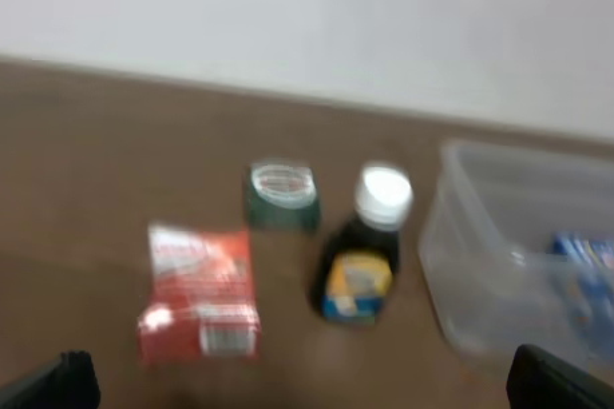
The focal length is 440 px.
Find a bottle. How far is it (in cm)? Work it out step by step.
Location: (359, 266)
Edges: (335, 232), (399, 259)
Size in pixels = √((399 − 335)² + (259 − 232)²) = 69 px
Actual size ≈ 4.2 cm
Distance = focal length × actual size / size in pixels = 440 × 4.2 / 69 = 26.8 cm
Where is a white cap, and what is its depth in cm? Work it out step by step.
Location: (385, 195)
Edges: (374, 227), (393, 166)
Size in pixels = √((393 − 374)² + (227 − 166)²) = 64 px
Actual size ≈ 3.8 cm
Distance = focal length × actual size / size in pixels = 440 × 3.8 / 64 = 26.1 cm
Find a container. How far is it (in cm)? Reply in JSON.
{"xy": [519, 195], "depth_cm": 35.4}
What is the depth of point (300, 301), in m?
0.31
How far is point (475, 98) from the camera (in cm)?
60.5
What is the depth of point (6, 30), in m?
0.54
